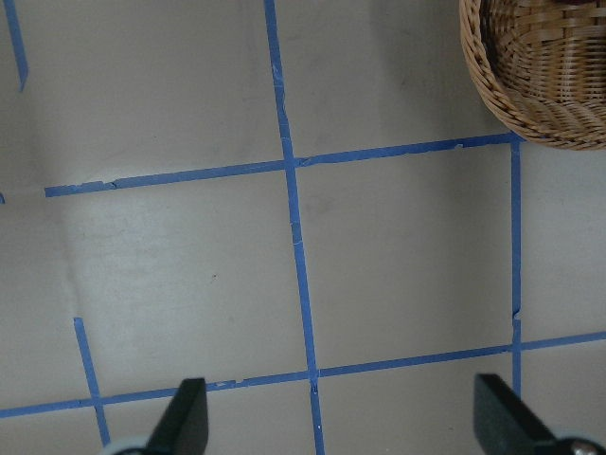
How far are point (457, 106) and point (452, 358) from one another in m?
0.282

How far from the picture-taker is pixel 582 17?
429 mm

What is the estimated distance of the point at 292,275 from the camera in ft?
1.566

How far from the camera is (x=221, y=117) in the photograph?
43.8 cm

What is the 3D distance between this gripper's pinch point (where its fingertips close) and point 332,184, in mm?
316

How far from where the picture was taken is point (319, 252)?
473 millimetres

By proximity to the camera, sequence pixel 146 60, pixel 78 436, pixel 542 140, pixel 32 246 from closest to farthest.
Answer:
pixel 542 140 → pixel 146 60 → pixel 32 246 → pixel 78 436

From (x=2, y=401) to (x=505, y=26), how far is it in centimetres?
66.7

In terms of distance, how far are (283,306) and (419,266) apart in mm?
156

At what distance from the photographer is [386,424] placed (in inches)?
20.59

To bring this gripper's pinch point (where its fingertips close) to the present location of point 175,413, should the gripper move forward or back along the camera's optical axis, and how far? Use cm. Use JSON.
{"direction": "back", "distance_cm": 3.8}

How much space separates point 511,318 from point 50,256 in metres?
0.509

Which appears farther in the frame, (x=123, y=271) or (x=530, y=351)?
(x=530, y=351)

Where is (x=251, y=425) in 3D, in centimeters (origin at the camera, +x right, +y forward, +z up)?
(-6.3, 51.4, -23.0)

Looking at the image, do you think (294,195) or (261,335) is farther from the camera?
(261,335)

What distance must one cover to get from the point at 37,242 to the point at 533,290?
1.770ft

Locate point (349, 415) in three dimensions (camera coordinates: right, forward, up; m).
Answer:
(0.053, 0.518, -0.221)

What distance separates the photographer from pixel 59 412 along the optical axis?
1.634 feet

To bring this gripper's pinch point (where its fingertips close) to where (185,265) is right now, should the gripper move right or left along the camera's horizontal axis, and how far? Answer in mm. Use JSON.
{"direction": "left", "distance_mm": 139}

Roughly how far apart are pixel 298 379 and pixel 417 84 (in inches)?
13.56

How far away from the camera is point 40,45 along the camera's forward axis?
0.416m

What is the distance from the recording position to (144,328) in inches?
18.96

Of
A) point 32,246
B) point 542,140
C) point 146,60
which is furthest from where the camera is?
point 32,246

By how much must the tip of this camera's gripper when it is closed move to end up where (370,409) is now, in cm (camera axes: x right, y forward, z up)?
(6.5, 35.7, -15.5)

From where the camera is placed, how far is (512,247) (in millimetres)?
484

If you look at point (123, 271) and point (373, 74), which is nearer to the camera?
point (373, 74)

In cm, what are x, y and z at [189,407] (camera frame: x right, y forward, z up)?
(-3.3, 12.6, -5.1)
